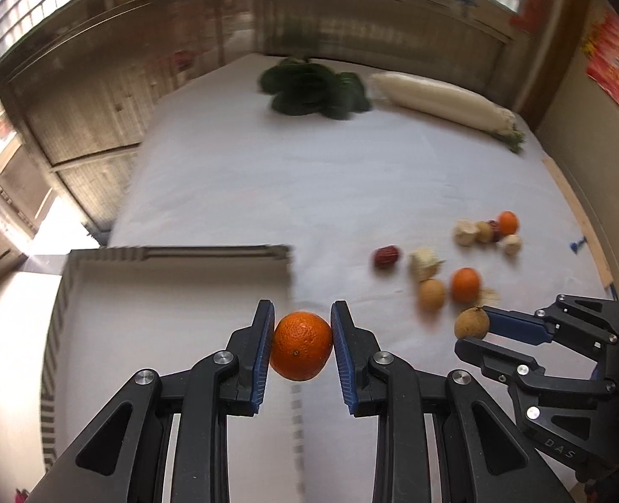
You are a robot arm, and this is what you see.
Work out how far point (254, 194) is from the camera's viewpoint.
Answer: About 26.9 cm.
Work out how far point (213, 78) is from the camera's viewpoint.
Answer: About 40.4 cm.
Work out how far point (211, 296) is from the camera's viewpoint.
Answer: About 20.7 cm.
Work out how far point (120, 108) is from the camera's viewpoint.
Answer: About 49.7 cm.
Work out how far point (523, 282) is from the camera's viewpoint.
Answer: About 23.9 cm.
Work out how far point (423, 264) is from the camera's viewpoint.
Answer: About 21.2 cm.
